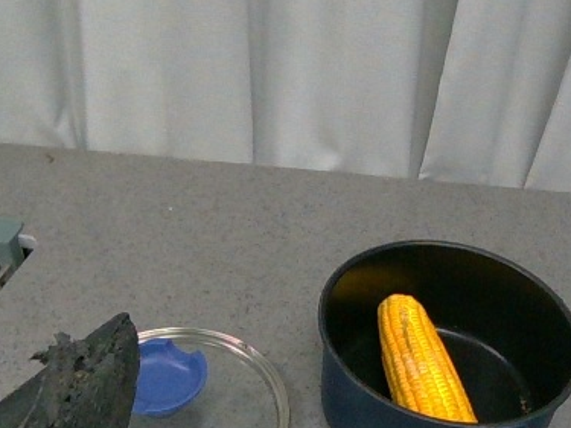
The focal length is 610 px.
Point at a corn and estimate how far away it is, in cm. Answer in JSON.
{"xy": [421, 375], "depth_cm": 38.0}
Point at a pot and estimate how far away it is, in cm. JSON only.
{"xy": [509, 334], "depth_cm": 45.7}
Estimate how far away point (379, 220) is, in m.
0.646
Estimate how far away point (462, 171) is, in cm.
71.2
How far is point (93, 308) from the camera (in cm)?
50.8
